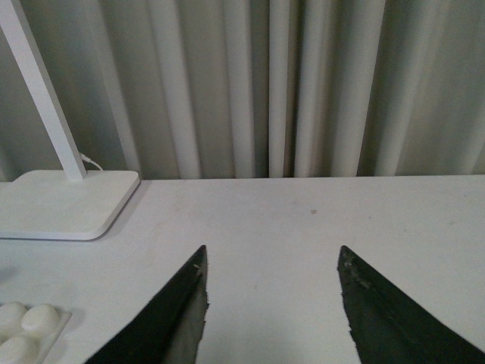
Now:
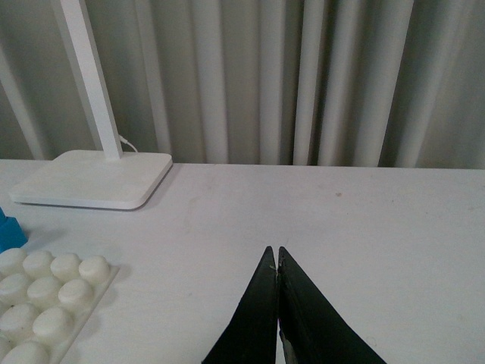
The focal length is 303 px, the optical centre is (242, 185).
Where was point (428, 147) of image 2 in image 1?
[408, 153]
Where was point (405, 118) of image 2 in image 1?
[383, 124]
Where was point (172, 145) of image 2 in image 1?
[140, 159]
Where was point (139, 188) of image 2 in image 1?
[100, 214]
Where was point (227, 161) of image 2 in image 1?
[199, 174]
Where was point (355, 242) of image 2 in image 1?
[327, 269]
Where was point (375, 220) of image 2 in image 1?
[351, 241]
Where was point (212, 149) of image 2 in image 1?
[183, 161]
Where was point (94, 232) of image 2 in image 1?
[48, 269]
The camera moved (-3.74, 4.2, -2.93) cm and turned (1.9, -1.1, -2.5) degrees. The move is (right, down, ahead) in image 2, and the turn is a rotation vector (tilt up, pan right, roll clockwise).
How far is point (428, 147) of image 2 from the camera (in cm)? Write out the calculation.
Same point in image 1: (408, 153)
Lens distortion: small
With the camera's turn undone = (408, 153) rotated by (-1.9, 1.1, 2.5) degrees = (416, 170)
Shift in y = 170 - 147 = 23 px
Pixels from centre = 170 - 185 = -15 px
Depth = (focal length * move down - pixels from centre * move ahead) / shift = (303 * 4.2 - (-15) * (-2.93)) / 23 = (1272.6 - 43.95) / 23 = 1228.65 / 23 = 53.4 cm
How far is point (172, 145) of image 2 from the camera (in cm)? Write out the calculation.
Same point in image 1: (140, 159)
Lens distortion: small
With the camera's turn undone = (140, 159) rotated by (-1.9, 1.1, 2.5) degrees = (148, 165)
Shift in x = 148 - 172 = -24 px
Pixels from centre = 148 - 242 = -94 px
Depth = (focal length * move right - pixels from centre * move ahead) / shift = (303 * (-3.74) - (-94) * (-2.93)) / (-24) = (-1133.22 - 275.42) / (-24) = -1408.64 / (-24) = 58.7 cm
